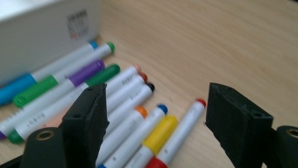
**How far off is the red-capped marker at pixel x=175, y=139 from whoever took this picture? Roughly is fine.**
19 cm

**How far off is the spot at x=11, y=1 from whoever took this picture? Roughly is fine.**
29 cm

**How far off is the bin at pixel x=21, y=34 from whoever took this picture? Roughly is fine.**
17 cm

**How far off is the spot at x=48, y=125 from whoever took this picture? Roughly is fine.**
18 cm

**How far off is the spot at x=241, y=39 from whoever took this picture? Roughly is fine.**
32 cm

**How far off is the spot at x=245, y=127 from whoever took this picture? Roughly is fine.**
7 cm

